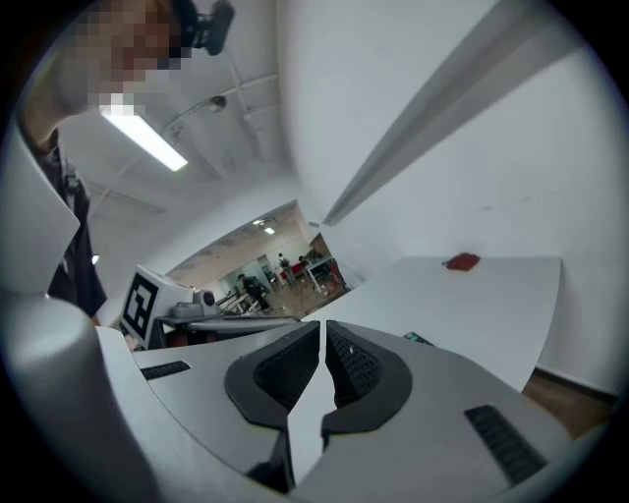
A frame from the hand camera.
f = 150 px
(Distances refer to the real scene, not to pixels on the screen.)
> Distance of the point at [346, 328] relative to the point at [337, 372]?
Going straight from the point at [337, 372] to the point at [346, 328] covers 3.2cm.
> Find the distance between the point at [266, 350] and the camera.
From the lens, the point at [266, 350] is about 6.4cm away.
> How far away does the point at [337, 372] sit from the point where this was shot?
In camera coordinates, the point at [337, 372] has a depth of 8.0cm.
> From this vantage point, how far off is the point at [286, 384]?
The camera sees the point at [286, 384] at a depth of 6.7cm.
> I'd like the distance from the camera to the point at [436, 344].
From the lens, the point at [436, 344] is about 30.1cm away.
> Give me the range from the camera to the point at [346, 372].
Measured from the camera, the point at [346, 372] is 7.3cm away.
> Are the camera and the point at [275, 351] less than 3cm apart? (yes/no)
No.
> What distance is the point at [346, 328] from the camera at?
The point at [346, 328] appears at a camera distance of 8.5cm.
